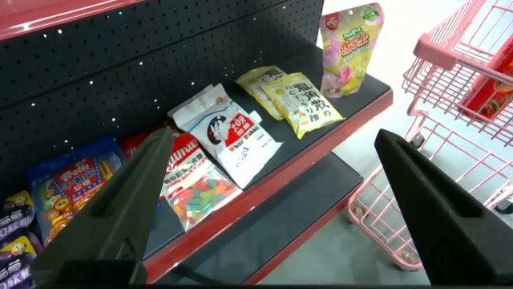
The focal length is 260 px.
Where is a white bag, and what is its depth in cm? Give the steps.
Location: (212, 117)
Edge pixels: (194, 100), (262, 166)
Apparent size = √((262 - 194)² + (166 - 100)²) = 95 px
Physical size ≈ 20.7 cm
Distance from the camera = focal length × physical size / apparent size = 260 × 20.7 / 95 = 56.7 cm
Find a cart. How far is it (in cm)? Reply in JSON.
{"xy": [462, 31], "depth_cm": 65.3}
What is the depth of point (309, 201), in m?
0.890
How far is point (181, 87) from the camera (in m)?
0.618
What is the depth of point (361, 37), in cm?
59.4
